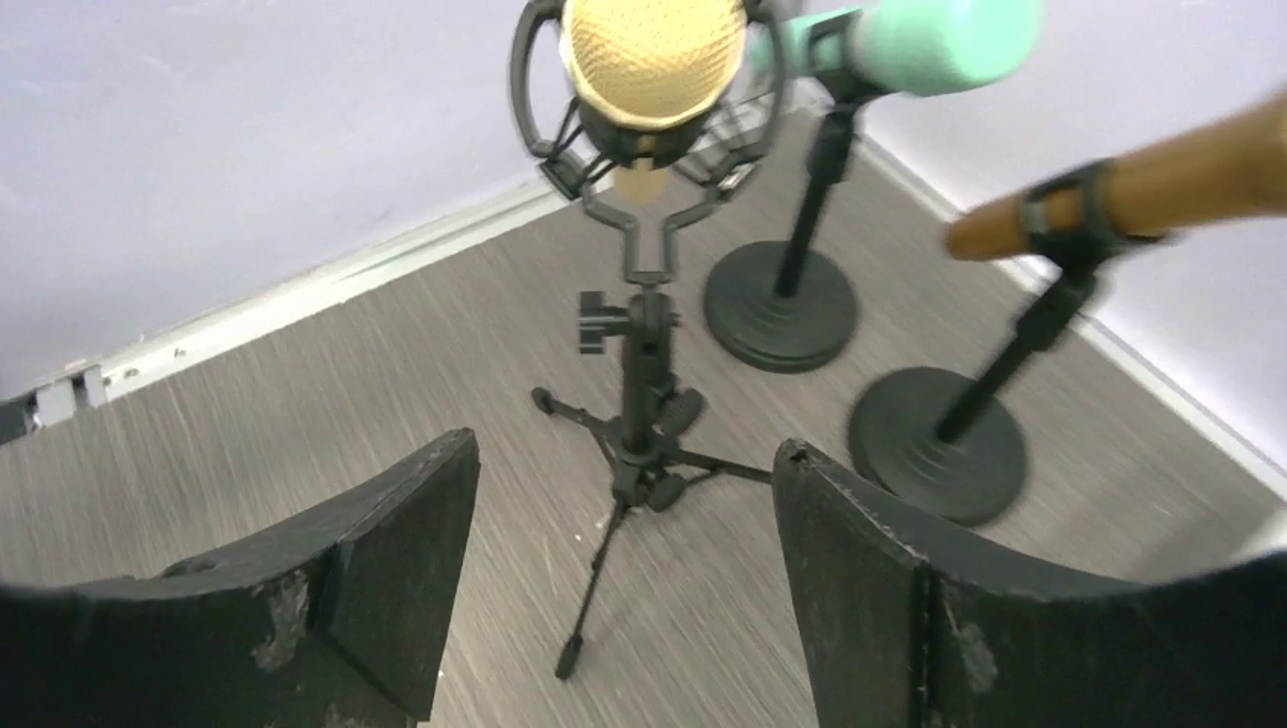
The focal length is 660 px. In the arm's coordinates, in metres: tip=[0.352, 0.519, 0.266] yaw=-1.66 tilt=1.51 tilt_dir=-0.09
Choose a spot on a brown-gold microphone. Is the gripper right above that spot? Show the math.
Brown-gold microphone: at (1204, 178)
Going straight down, the gripper lands at: (610, 678)
Gap right in the picture ≈ 0.184 m
Gap up in the picture ≈ 0.099 m
Picture right, in the arm's axes = (cos(yaw), sin(yaw)) = (cos(-1.66), sin(-1.66)) = (-0.089, -0.996)
Picture up, in the arm's axes = (-sin(yaw), cos(yaw)) = (0.996, -0.089)
Move = gap right × picture right + gap up × picture up = 0.184 × (-0.089, -0.996) + 0.099 × (0.996, -0.089) = (0.082, -0.192) m
Goal = tip + move = (0.352, 0.519) + (0.082, -0.192) = (0.434, 0.327) m
Distance to move = √(0.082² + (-0.192)²) = 0.209 m
Lined up (within 0.02 m)? 0.209 ≥ 0.02, so no
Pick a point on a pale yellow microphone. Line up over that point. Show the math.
Pale yellow microphone: at (650, 52)
Going straight down, the gripper lands at: (610, 678)
Gap right in the picture ≈ 0.004 m
Gap up in the picture ≈ 0.087 m
Picture right, in the arm's axes = (cos(yaw), sin(yaw)) = (cos(-1.66), sin(-1.66)) = (-0.089, -0.996)
Picture up, in the arm's axes = (-sin(yaw), cos(yaw)) = (0.996, -0.089)
Move = gap right × picture right + gap up × picture up = 0.004 × (-0.089, -0.996) + 0.087 × (0.996, -0.089) = (0.086, -0.012) m
Goal = tip + move = (0.352, 0.519) + (0.086, -0.012) = (0.438, 0.507) m
Distance to move = √(0.086² + (-0.012)²) = 0.087 m
Already lined up (within 0.02 m)? 0.087 ≥ 0.02, so no
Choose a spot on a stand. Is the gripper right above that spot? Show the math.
Stand: at (940, 458)
Going straight down, the gripper lands at: (610, 678)
Gap right in the picture ≈ 0.197 m
Gap up in the picture ≈ 0.120 m
Picture right, in the arm's axes = (cos(yaw), sin(yaw)) = (cos(-1.66), sin(-1.66)) = (-0.089, -0.996)
Picture up, in the arm's axes = (-sin(yaw), cos(yaw)) = (0.996, -0.089)
Move = gap right × picture right + gap up × picture up = 0.197 × (-0.089, -0.996) + 0.120 × (0.996, -0.089) = (0.102, -0.207) m
Goal = tip + move = (0.352, 0.519) + (0.102, -0.207) = (0.454, 0.312) m
Distance to move = √(0.102² + (-0.207)²) = 0.231 m
Lined up (within 0.02 m)? 0.231 ≥ 0.02, so no
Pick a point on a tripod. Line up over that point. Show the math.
Tripod: at (636, 439)
Going straight down, the gripper lands at: (610, 678)
Gap right in the picture ≈ 0.008 m
Gap up in the picture ≈ 0.078 m
Picture right, in the arm's axes = (cos(yaw), sin(yaw)) = (cos(-1.66), sin(-1.66)) = (-0.089, -0.996)
Picture up, in the arm's axes = (-sin(yaw), cos(yaw)) = (0.996, -0.089)
Move = gap right × picture right + gap up × picture up = 0.008 × (-0.089, -0.996) + 0.078 × (0.996, -0.089) = (0.077, -0.015) m
Goal = tip + move = (0.352, 0.519) + (0.077, -0.015) = (0.429, 0.504) m
Distance to move = √(0.077² + (-0.015)²) = 0.078 m
Already lined up (within 0.02 m)? 0.078 ≥ 0.02, so no
